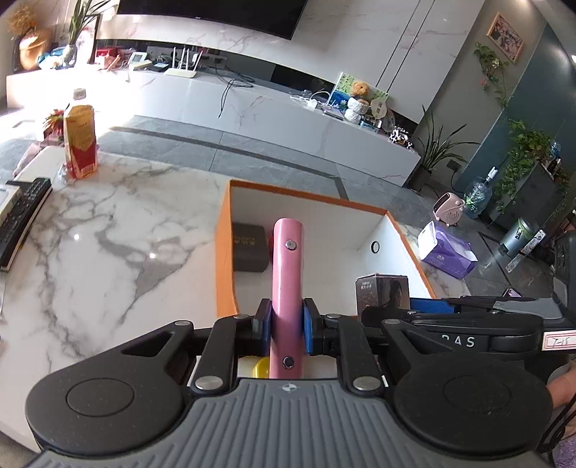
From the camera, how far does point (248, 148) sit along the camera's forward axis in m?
1.410

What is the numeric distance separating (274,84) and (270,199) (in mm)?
1504

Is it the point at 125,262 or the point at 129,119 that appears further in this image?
the point at 129,119

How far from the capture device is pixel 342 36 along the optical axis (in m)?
1.238

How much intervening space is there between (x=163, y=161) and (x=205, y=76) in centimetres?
62.2

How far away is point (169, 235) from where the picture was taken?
1.222 ft

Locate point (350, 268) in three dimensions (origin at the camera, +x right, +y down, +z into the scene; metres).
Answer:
(0.107, 0.045, 0.454)

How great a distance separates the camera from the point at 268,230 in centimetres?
41.3

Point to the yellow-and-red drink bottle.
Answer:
[80, 134]

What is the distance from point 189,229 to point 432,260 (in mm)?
512

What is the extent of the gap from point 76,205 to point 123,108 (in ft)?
4.394

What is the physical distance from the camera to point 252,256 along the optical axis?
1.180 feet

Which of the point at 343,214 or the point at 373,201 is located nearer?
the point at 343,214

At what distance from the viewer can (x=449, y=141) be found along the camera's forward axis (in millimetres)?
1686

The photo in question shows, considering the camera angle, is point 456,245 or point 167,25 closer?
point 456,245

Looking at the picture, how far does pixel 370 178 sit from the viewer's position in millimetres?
1697

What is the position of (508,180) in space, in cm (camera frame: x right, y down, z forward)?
(204.8, -56.8, 182.1)

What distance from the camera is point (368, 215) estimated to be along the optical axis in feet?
1.402
